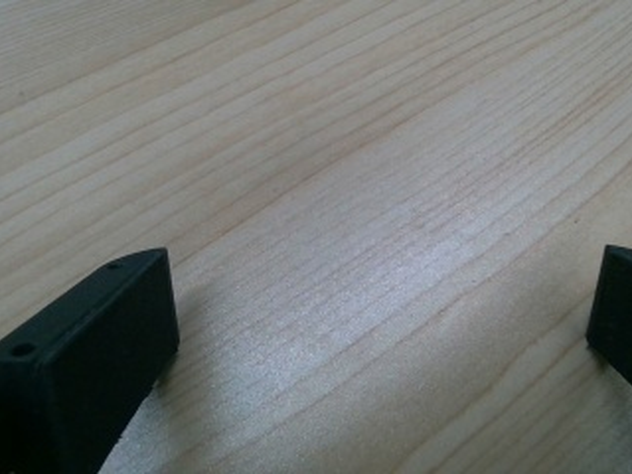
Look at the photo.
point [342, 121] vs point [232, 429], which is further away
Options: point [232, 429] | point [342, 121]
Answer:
point [342, 121]
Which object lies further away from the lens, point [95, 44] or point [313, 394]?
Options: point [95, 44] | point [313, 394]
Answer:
point [95, 44]
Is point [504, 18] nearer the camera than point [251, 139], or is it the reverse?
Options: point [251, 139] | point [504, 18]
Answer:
point [251, 139]
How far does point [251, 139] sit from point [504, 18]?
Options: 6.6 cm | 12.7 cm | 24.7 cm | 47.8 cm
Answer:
12.7 cm
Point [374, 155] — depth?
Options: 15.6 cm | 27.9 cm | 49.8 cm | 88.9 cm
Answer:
15.6 cm
